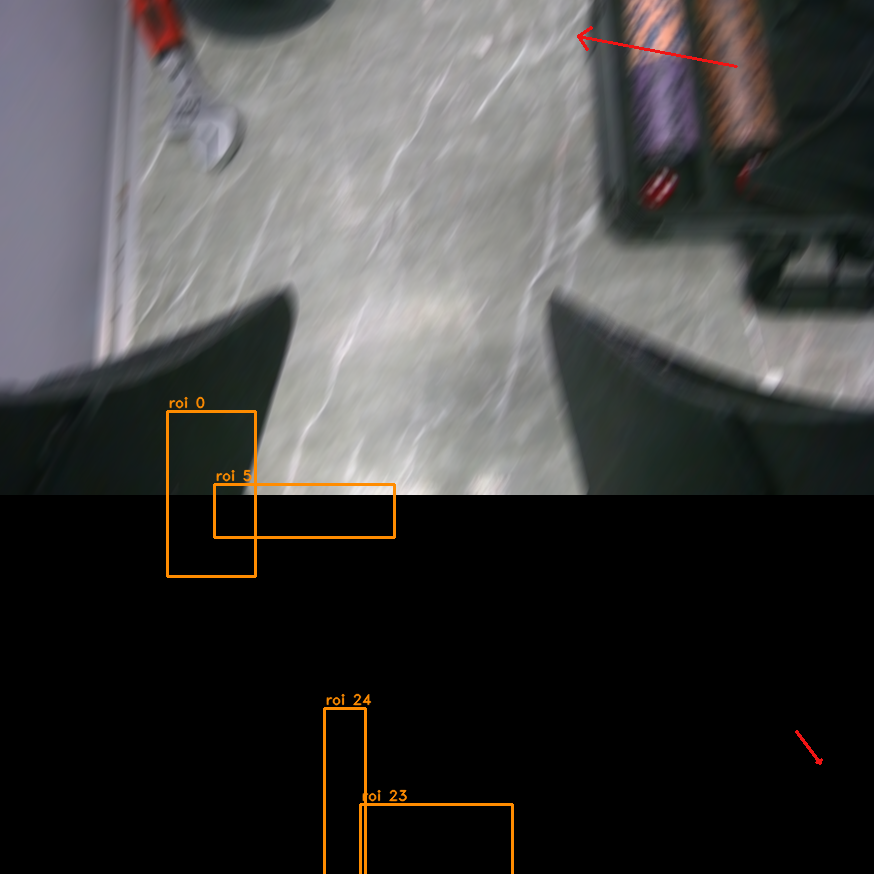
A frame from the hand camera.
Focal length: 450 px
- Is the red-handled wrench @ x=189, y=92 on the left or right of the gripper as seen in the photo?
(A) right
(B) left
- B
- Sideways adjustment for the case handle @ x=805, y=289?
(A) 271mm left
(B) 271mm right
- B
